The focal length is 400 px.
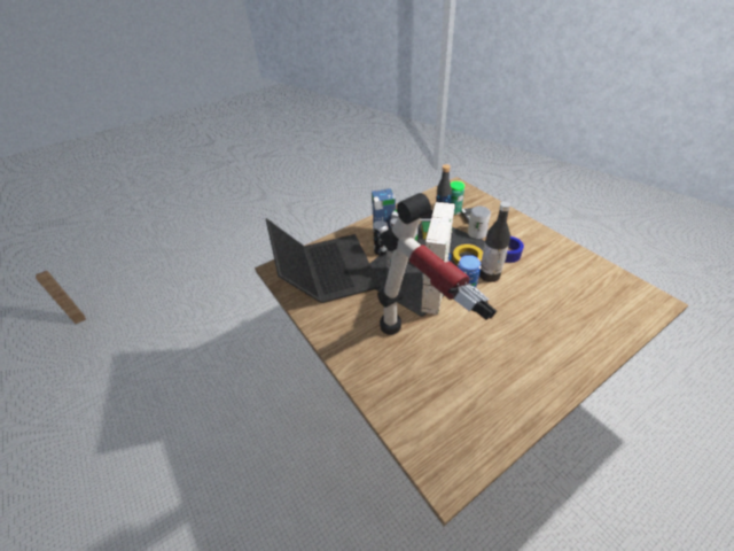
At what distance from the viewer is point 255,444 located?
1795mm

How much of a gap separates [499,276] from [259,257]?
1.82m

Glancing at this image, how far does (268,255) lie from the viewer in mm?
2755

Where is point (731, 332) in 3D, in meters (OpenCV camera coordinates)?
(1.926, 0.300, 2.101)

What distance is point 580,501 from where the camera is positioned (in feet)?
5.13

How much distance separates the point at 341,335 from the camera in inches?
49.60

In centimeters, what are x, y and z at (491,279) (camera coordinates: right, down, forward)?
(43.4, 1.4, 138.5)

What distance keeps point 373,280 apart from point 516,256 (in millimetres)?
530

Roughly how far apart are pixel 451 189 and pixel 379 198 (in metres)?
0.33

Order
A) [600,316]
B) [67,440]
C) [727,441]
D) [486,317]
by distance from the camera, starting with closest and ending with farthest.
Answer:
[486,317] < [600,316] < [727,441] < [67,440]

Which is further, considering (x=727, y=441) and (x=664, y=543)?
(x=727, y=441)

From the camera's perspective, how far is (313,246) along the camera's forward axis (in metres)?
1.57

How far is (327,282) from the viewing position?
1.41 meters

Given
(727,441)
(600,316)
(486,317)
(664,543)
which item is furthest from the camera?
(727,441)

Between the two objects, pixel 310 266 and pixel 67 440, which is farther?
pixel 67 440

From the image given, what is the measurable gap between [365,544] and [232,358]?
1.12m

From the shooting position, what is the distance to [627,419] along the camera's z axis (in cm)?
179.1

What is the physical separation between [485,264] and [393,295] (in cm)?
40.6

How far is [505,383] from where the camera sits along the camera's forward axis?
1.11 meters

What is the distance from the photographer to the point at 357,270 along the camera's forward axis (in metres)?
1.46

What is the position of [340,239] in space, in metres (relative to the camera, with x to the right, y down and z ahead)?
(-0.108, -0.145, 1.593)

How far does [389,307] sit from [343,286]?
10.71 inches
